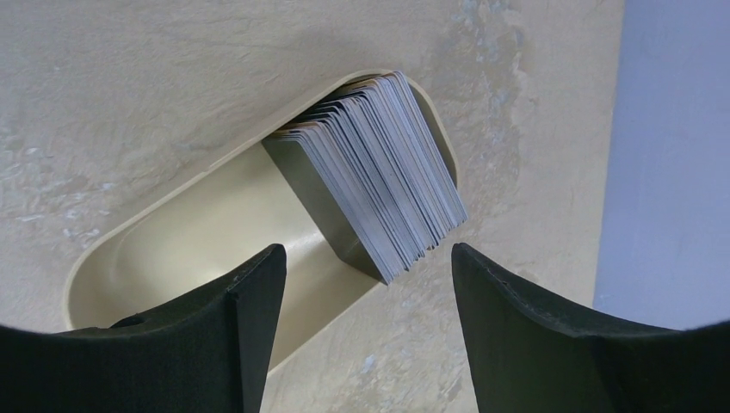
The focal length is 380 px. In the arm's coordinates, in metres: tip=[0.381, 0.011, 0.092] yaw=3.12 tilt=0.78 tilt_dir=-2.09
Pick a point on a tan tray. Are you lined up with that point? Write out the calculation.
Tan tray: at (226, 210)
Where the gripper would land if lowered vertically: (331, 225)
Offset right in the image ~ -0.046 m
Offset up in the image ~ 0.005 m
Image right, in the arm's axes = (cos(yaw), sin(yaw)) = (cos(3.12), sin(3.12)) = (-1.000, 0.022)
Image up, in the arm's axes = (-sin(yaw), cos(yaw)) = (-0.022, -1.000)
Move = offset right * image right + offset up * image up = -0.046 * (-1.000, 0.022) + 0.005 * (-0.022, -1.000) = (0.046, -0.006) m
Goal = tip + move = (0.381, 0.011) + (0.046, -0.006) = (0.427, 0.005) m
Length of the move = sqrt(0.046**2 + (-0.006)**2) = 0.046 m
Lined up (within 0.02 m)? 0.046 >= 0.02, so no
